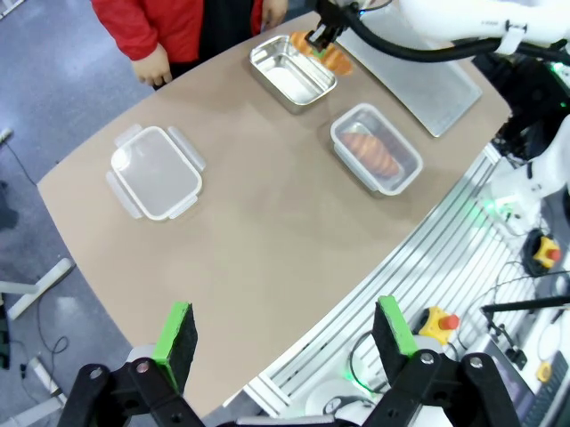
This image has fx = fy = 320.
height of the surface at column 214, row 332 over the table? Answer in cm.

It's 0.0 cm up.

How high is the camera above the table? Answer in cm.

The camera is at 59.5 cm.

